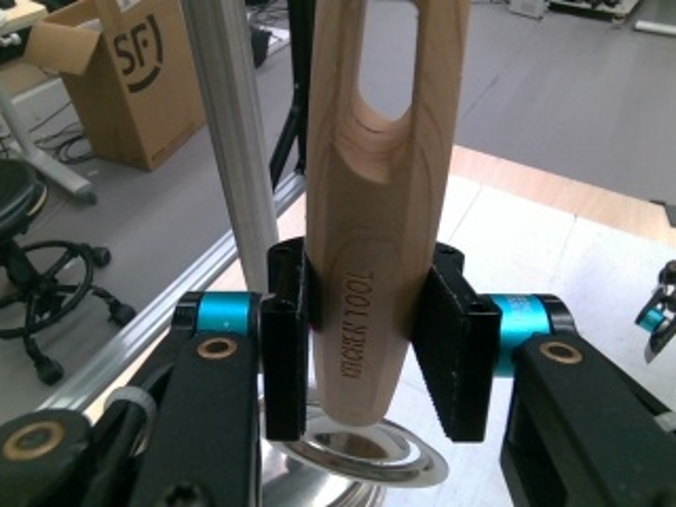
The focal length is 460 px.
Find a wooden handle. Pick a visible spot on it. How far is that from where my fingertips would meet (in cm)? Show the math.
Where the fingertips would meet: at (356, 283), depth ≈ 11.4 cm
Wooden handle: at (377, 157), depth ≈ 7.9 cm
Forward = object depth - fingertip depth = 7.9 - 11.4 = -3.5 cm
Right of the fingertips ≈ 0.1 cm
Down from the fingertips ≈ -2.4 cm
Distance = √(forward² + right² + down²) = √((-3.5)² + 0.1² + (-2.4)²) = 4.2 cm
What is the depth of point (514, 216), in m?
0.59
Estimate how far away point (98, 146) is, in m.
1.74
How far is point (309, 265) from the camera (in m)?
0.09
